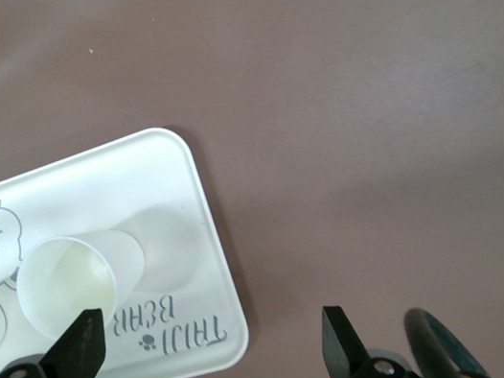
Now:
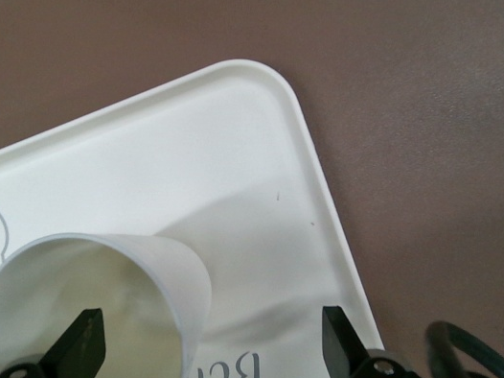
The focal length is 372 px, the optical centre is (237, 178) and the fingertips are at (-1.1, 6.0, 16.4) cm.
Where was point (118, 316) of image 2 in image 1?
[91, 277]
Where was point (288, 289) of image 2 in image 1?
[189, 260]
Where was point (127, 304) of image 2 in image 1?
[95, 269]
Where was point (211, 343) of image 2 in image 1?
[145, 290]
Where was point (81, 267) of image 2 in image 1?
[68, 249]
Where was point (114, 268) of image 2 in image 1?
[87, 251]
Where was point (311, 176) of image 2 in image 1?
[200, 197]
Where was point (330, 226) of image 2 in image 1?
[210, 226]
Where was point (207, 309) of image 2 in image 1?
[141, 271]
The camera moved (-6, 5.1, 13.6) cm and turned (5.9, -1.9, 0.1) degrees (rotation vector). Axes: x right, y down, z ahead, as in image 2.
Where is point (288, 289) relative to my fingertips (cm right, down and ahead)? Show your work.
Match in image 1: (189, 260)
Lens distortion: small
Without the rotation = (189, 260) rotated by (-5.9, 1.9, -0.1) degrees = (200, 301)
Disparity in x = 200 - 288 = -88 px
Pixels from centre = 200 - 237 = -37 px
Depth = (focal length · move right - pixels from centre · move ahead) / disparity = (372 · (-6) - (-37) · 13.6) / (-88) = (-2232 - (-503.2)) / (-88) = -1728.8 / (-88) = 19.6 cm
Right of the camera = (x - centre x) · depth / focal length = (288 - 237) · 19.6 / 372 = 2.7 cm
Down from the camera = (y - centre y) · depth / focal length = (289 - 178) · 19.6 / 372 = 5.8 cm
From the fingertips = (right, down, depth) - fingertips = (2.7, 5.8, 19.6) - (-1.1, 6.0, 16.4) = (3.8, -0.2, 3.2) cm
Between the fingers? no
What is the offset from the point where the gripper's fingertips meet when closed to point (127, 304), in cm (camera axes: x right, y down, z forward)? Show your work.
Match in image 1: (95, 269)
Lens distortion: small
Without the rotation = (95, 269) rotated by (-5.9, 1.9, -0.1) degrees = (105, 310)
Disparity in x = 105 - 127 = -22 px
Pixels from centre = 105 - 237 = -132 px
Depth = (focal length · move right - pixels from centre · move ahead) / disparity = (372 · (-6) - (-132) · 13.6) / (-22) = (-2232 - (-1795.2)) / (-22) = -436.8 / (-22) = 19.9 cm
Right of the camera = (x - centre x) · depth / focal length = (127 - 237) · 19.9 / 372 = -5.9 cm
Down from the camera = (y - centre y) · depth / focal length = (304 - 178) · 19.9 / 372 = 6.7 cm
From the fingertips = (right, down, depth) - fingertips = (-5.9, 6.7, 19.9) - (-1.1, 6.0, 16.4) = (-4.8, 0.7, 3.5) cm
Between the fingers? no
